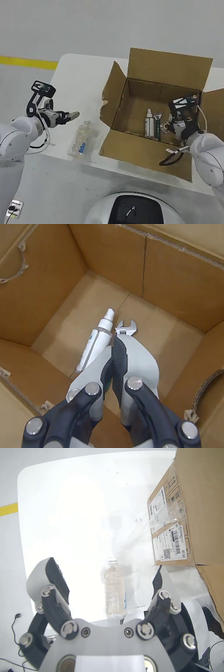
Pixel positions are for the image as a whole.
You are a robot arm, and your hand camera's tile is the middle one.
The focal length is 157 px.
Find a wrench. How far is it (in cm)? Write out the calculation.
Pixel: (125, 328)
Endpoints: (115, 327), (136, 327)
Size in pixels = 136 − 115 = 21 px
Physical size ≈ 4.2 cm
Distance = focal length × physical size ÷ size in pixels = 157 × 4.2 ÷ 21 = 31.4 cm
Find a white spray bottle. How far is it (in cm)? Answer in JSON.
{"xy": [96, 340], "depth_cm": 28.8}
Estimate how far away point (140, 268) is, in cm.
23.2
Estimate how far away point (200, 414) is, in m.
0.14
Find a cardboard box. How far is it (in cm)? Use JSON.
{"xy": [199, 278], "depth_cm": 18.0}
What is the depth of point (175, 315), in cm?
30.4
